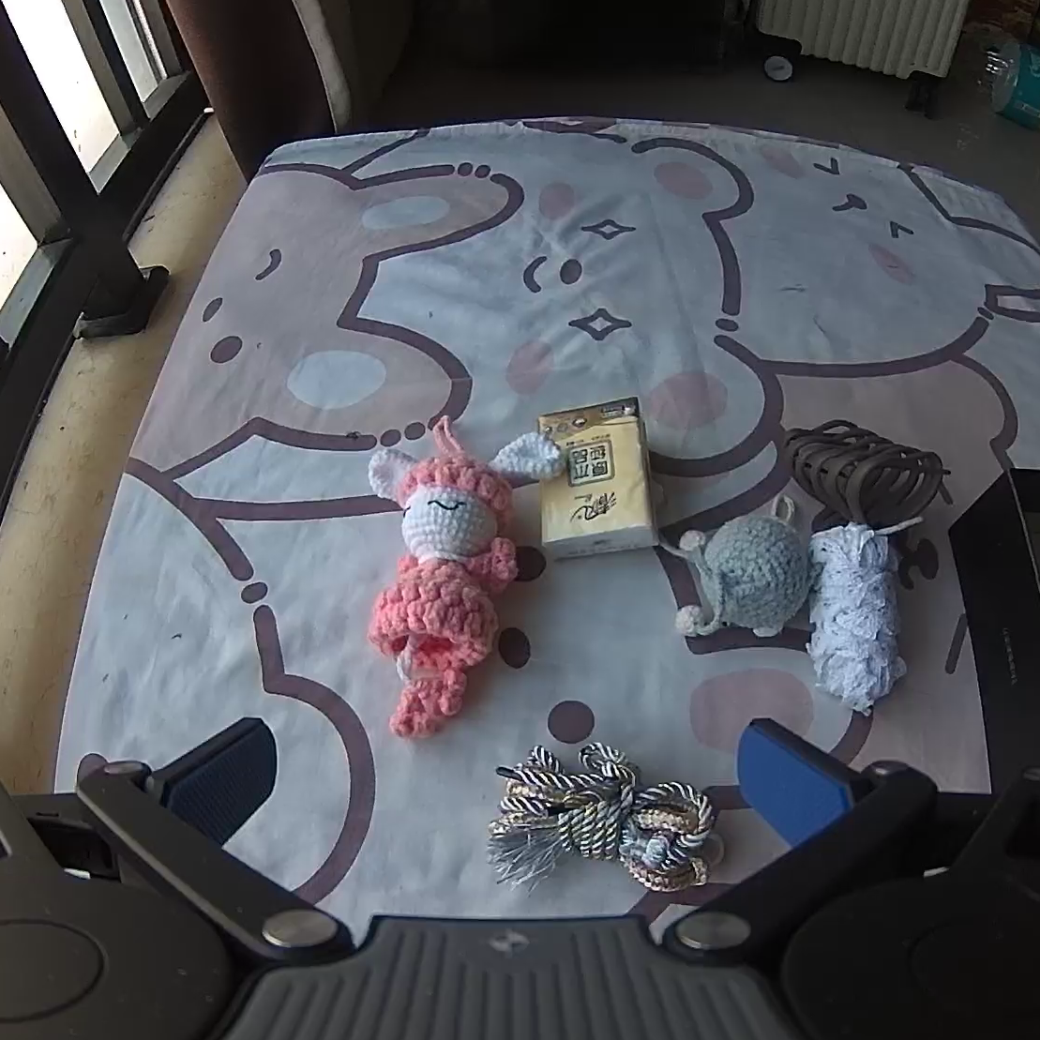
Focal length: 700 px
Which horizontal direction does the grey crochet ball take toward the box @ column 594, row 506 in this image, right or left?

left

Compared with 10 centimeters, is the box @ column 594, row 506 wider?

no

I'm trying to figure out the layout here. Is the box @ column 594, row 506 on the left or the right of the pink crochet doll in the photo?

right

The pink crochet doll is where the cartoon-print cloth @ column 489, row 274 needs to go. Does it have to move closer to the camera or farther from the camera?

closer

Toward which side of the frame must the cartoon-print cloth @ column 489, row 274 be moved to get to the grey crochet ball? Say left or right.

right

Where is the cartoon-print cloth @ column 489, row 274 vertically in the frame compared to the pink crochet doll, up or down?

up

